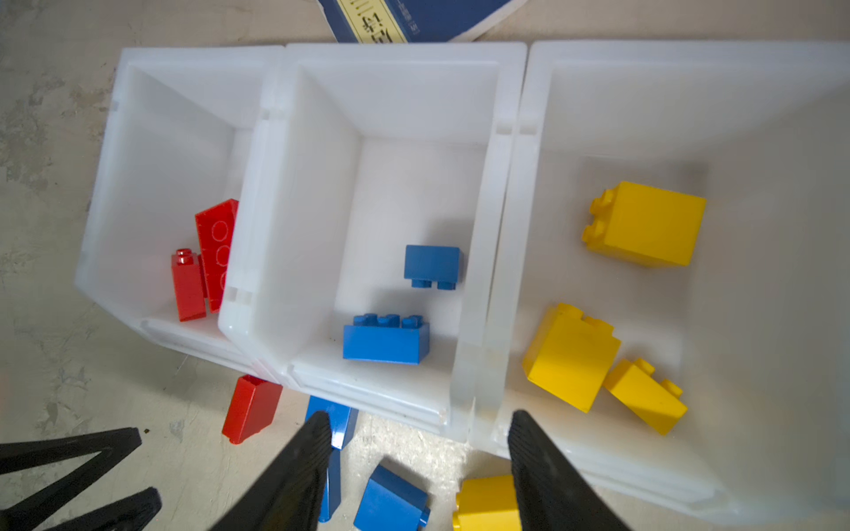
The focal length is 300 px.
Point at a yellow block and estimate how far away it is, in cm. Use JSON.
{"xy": [644, 229], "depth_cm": 15.0}
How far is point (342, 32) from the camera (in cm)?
21.7
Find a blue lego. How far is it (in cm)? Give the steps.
Location: (432, 264)
Opposite edges: (432, 281), (434, 246)
Apparent span = sqrt((434 - 432)**2 + (281 - 246)**2) = 35 px
Physical span ~ 1.9 cm
Depth = focal length * physical span / apparent span = 300 * 1.9 / 35 = 16.3 cm
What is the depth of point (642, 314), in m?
0.175
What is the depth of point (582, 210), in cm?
18.5
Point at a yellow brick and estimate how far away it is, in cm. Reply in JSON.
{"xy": [651, 399], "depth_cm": 15.7}
